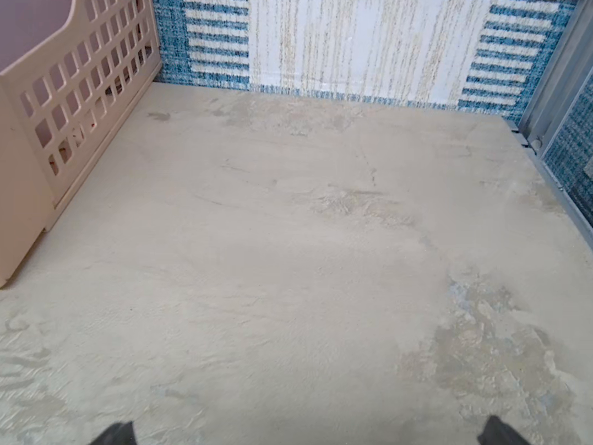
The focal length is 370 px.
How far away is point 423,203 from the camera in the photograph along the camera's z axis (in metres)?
0.307

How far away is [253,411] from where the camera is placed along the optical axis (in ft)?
0.596

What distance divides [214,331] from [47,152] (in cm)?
15.8

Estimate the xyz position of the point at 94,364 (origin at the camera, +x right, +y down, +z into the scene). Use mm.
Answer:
(-105, 69, 194)

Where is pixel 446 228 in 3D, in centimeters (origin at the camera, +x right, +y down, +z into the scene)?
(11.8, 0.5, 28.7)

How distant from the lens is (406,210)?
0.298m

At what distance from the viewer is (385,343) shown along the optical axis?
213mm

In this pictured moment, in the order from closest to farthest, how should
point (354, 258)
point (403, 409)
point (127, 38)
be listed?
point (403, 409)
point (354, 258)
point (127, 38)

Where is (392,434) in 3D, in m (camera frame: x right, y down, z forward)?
(0.048, 0.098, 0.177)

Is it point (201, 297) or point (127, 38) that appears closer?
point (201, 297)

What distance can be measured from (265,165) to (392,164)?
0.117 m

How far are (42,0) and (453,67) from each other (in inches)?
15.64

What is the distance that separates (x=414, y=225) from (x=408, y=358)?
4.36 inches

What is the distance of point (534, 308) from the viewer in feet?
0.780

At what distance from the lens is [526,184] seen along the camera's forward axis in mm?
338

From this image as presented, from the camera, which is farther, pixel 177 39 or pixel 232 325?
pixel 177 39

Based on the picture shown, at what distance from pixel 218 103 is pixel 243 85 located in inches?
2.91

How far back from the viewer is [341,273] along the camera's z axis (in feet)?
0.813

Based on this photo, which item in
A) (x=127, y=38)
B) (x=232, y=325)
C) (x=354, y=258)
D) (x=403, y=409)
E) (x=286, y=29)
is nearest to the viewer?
(x=403, y=409)

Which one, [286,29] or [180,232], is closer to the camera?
[180,232]

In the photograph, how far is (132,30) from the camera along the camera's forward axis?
0.369 metres

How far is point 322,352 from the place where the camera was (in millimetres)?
206

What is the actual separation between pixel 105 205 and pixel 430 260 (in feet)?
0.784
